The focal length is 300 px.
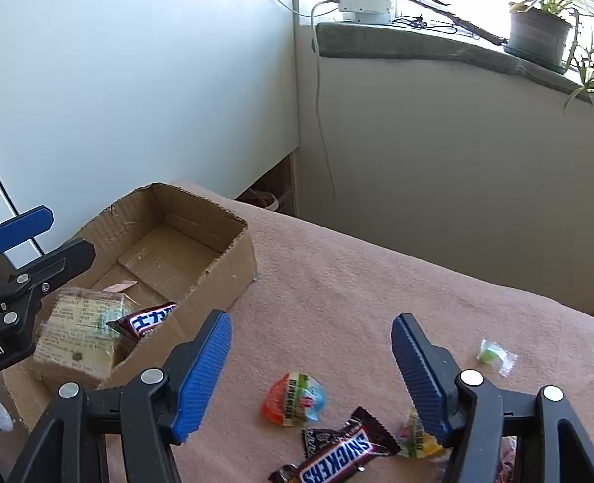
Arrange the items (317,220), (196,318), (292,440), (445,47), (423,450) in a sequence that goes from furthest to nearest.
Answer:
1. (317,220)
2. (445,47)
3. (196,318)
4. (292,440)
5. (423,450)

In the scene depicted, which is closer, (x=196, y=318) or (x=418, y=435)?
(x=418, y=435)

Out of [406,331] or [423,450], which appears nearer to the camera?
[406,331]

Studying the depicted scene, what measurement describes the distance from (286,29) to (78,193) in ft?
1.681

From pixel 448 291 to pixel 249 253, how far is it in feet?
0.621

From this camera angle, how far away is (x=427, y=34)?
432 mm

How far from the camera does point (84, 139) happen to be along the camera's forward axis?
11.36 inches

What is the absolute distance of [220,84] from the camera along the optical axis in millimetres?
456

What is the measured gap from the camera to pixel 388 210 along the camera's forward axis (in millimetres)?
702

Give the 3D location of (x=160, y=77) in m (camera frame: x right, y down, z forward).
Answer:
(-0.194, -0.230, 0.351)

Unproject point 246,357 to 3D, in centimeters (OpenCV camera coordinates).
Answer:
(-4.1, 9.4, 23.0)

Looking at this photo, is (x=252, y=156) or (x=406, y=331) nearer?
(x=406, y=331)

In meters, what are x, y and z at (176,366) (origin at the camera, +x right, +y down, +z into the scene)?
(-0.035, 0.036, 0.077)

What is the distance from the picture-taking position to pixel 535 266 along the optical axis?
1.839 ft

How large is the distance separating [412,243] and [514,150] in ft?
1.139

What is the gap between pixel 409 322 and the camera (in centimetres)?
10.2

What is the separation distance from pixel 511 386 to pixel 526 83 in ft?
1.666

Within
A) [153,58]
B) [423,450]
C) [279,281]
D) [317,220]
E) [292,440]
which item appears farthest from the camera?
[317,220]

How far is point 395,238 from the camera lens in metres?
0.740

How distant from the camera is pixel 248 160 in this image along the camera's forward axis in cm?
60.5

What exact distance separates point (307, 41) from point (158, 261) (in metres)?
0.548

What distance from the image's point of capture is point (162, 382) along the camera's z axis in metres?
0.068

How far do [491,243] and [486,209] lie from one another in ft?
0.302
